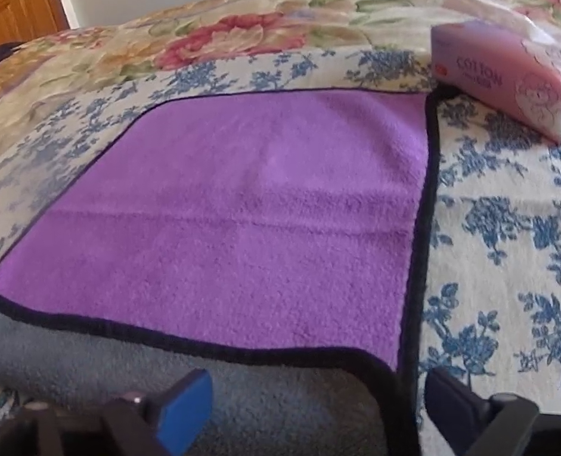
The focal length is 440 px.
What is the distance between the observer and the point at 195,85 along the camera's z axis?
494 millimetres

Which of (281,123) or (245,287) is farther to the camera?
(281,123)

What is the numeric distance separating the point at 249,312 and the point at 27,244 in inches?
7.97

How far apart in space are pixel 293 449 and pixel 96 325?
0.415 ft

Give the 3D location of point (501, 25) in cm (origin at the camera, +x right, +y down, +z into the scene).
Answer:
(16.6, -16.3, 28.7)

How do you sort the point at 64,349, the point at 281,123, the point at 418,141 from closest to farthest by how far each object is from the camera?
the point at 64,349
the point at 418,141
the point at 281,123

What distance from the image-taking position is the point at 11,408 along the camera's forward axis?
194mm

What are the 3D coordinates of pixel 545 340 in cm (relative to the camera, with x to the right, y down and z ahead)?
(12.1, 4.9, 17.1)

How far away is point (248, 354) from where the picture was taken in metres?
0.186

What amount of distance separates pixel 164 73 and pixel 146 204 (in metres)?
0.310

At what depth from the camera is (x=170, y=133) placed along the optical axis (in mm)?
388

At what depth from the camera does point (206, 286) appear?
0.231 metres

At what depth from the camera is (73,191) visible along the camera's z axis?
34.6 centimetres

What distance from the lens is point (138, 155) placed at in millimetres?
368

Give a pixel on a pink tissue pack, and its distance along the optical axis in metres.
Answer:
(527,79), 0.283 metres

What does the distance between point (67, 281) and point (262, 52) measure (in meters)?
0.461

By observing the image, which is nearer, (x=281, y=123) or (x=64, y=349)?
(x=64, y=349)

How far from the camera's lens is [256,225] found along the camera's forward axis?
0.858 ft
